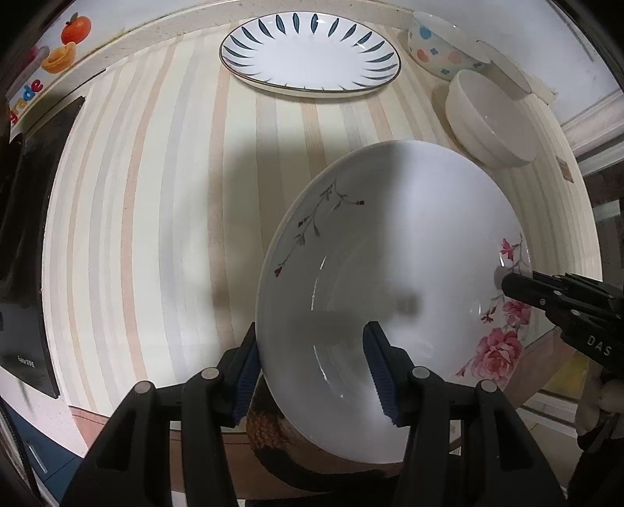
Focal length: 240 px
(1) what is distance of the spot at (432, 218) to the camera
[cm] Leave out the unit.
Solution: 15
(2) If you measured from the camera, would the spot at (405, 94) or the spot at (116, 265) be closer?
Solution: spot at (116, 265)
(3) How much distance lies between the spot at (405, 94) and the spot at (346, 241), point to point? [cm] Leave out the unit.
Solution: 21
(4) How long would a straight line from the spot at (373, 126) to the spot at (116, 265) be? [cm] Leave out the unit.
Solution: 26
(5) What depth does the camera see the spot at (290, 153) at? [cm] Leave out the unit.
Solution: 18
(6) depth of the spot at (346, 241)
[cm] Leave out the unit.
Solution: 14
(7) If you stretched a string from the spot at (290, 153) straight to the spot at (336, 463), how long would it be? [cm] Leave out the unit.
Solution: 25
